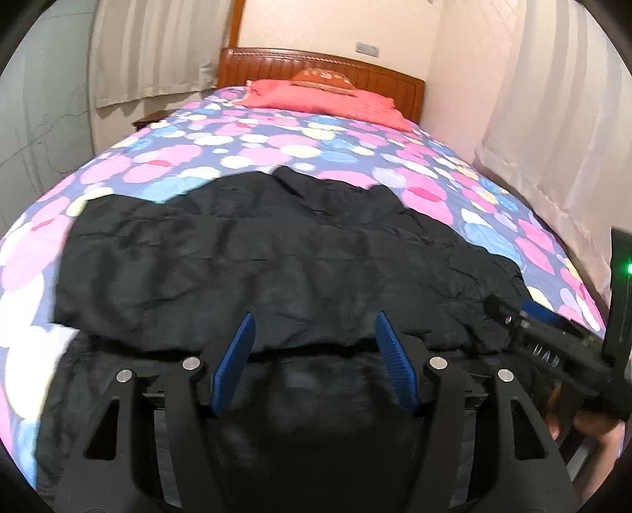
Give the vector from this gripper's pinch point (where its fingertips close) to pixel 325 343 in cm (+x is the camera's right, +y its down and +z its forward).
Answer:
(0.7, 3.3, 4.8)

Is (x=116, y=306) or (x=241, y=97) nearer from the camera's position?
(x=116, y=306)

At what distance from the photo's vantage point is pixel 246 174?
12.35 inches

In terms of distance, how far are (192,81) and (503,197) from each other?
6.330ft

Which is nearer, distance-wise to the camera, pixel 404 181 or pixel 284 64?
pixel 404 181

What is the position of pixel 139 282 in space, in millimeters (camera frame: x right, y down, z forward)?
(-152, 24, 169)

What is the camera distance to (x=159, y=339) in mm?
141

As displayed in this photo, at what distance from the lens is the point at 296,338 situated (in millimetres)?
176

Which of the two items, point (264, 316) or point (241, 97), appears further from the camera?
point (241, 97)

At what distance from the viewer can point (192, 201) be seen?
269mm

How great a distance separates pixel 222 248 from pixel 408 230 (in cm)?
24.1

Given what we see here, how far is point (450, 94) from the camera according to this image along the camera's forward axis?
1056 mm

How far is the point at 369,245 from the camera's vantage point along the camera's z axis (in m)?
0.282

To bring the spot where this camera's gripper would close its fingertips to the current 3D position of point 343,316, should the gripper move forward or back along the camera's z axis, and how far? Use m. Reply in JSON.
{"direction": "forward", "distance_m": 0.072}

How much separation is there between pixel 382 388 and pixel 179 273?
0.634ft

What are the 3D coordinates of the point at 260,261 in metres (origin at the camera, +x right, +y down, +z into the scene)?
(-0.053, 0.005, 0.229)

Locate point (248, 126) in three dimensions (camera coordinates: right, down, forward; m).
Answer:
(-0.218, -0.419, 0.691)

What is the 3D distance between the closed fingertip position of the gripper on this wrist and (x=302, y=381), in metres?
0.054

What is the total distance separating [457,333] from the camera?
0.669 ft

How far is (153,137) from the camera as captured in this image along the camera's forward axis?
56.5 centimetres

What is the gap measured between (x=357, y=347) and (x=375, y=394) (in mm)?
42

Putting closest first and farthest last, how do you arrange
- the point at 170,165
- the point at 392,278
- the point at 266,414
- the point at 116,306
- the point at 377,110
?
the point at 266,414
the point at 116,306
the point at 392,278
the point at 170,165
the point at 377,110

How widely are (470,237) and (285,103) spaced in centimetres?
107.5

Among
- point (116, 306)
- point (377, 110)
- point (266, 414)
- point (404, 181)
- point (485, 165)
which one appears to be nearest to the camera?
point (266, 414)

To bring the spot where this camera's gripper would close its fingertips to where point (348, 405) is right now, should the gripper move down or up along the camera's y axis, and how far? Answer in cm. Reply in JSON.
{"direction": "down", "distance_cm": 6.6}

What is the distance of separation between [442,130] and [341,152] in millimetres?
1059

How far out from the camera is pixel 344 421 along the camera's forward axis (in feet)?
0.426
